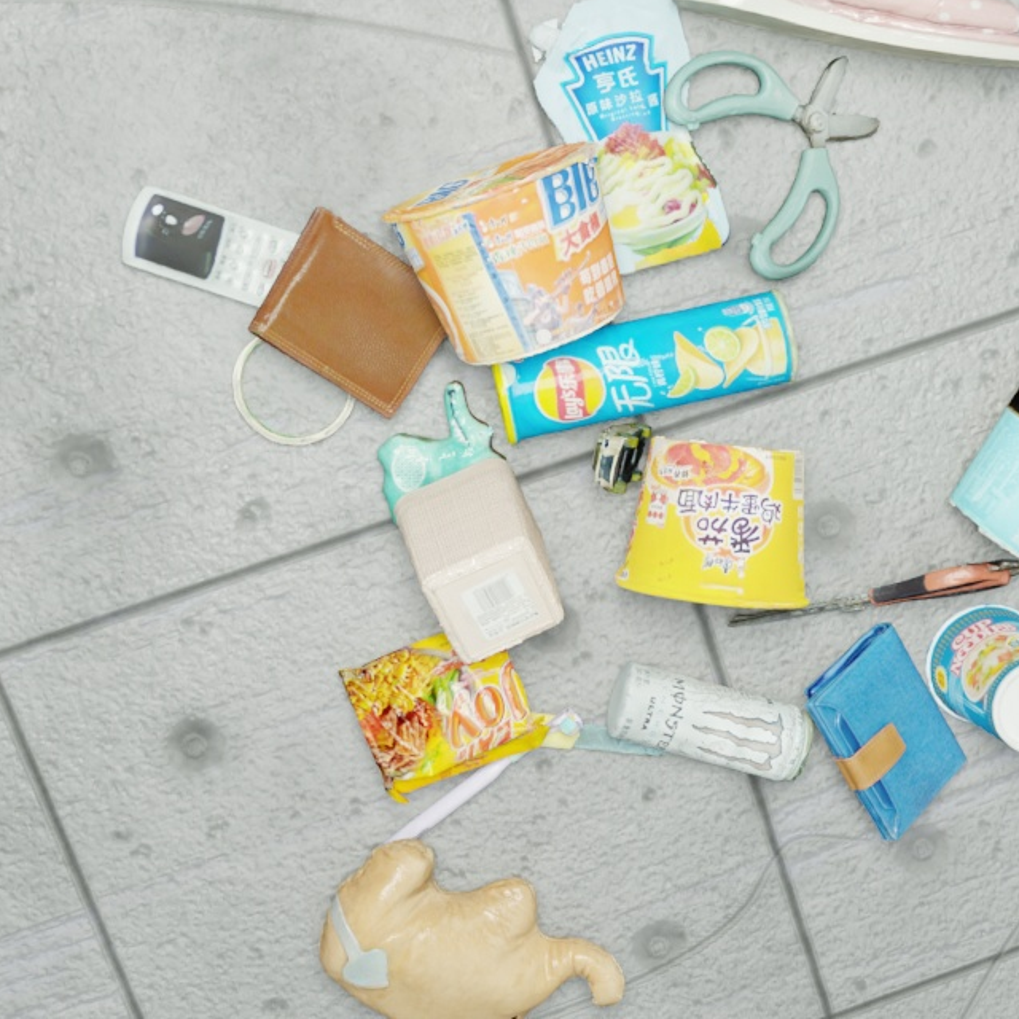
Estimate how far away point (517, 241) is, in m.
0.924
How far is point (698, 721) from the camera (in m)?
1.062
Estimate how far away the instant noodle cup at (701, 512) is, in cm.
103.4
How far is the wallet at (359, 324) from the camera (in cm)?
101.2
